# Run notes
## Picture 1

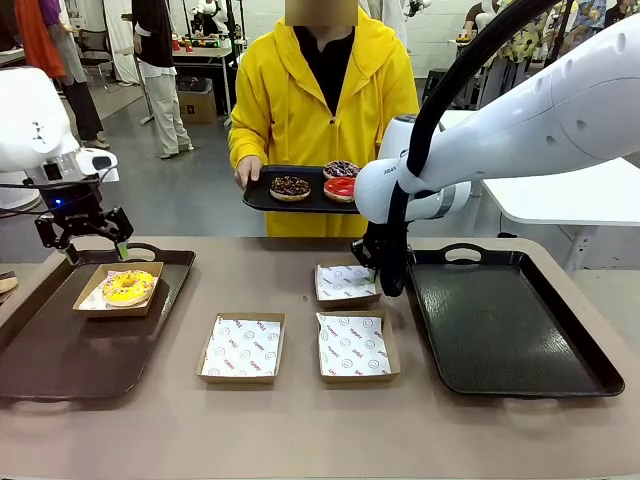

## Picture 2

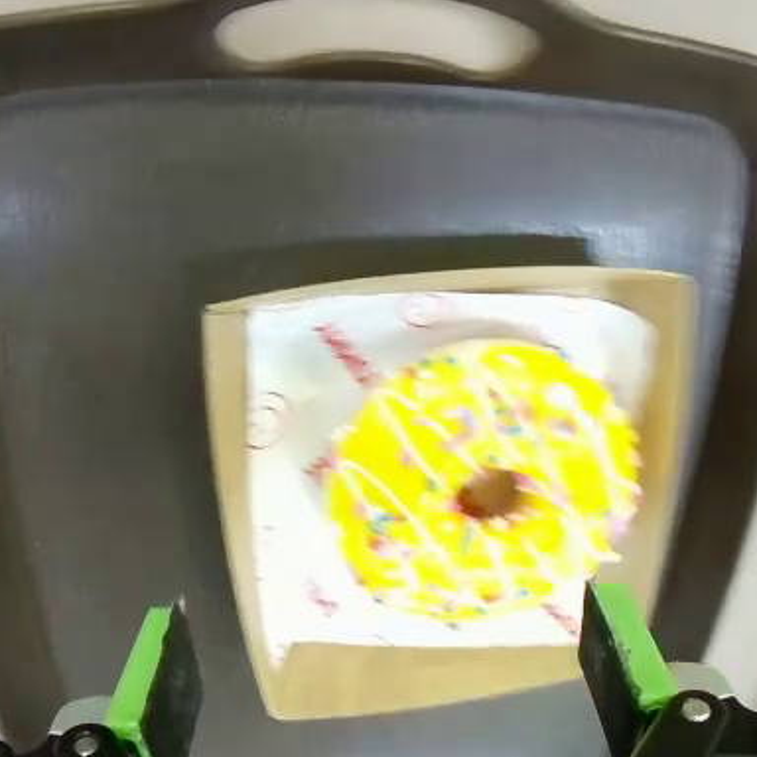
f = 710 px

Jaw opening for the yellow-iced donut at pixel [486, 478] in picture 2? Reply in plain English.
It measures about 9.0 centimeters.

